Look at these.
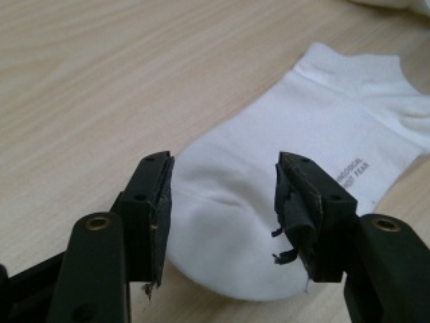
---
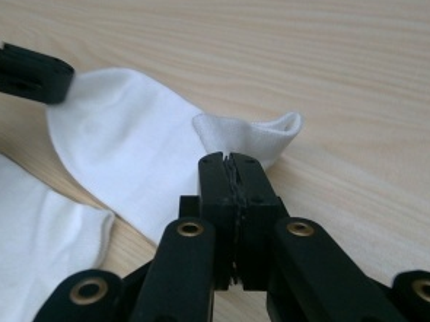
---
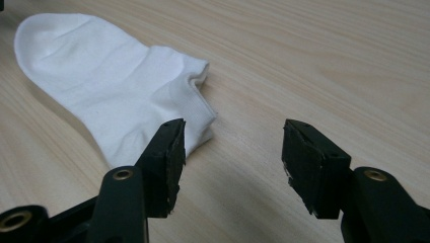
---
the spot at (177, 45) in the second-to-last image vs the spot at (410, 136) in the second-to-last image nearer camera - the spot at (410, 136) in the second-to-last image
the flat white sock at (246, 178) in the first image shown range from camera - 5 in
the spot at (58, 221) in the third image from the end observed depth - 5 in
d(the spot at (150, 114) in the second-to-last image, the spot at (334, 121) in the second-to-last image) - 4 in
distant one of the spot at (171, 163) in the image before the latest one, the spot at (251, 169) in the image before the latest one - the spot at (171, 163) in the image before the latest one
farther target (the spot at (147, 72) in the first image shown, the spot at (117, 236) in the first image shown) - the spot at (147, 72) in the first image shown
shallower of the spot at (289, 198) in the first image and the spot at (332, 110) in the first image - the spot at (289, 198) in the first image
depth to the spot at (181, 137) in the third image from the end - 6 in
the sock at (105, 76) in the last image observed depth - 7 in
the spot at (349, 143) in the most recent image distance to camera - 5 in
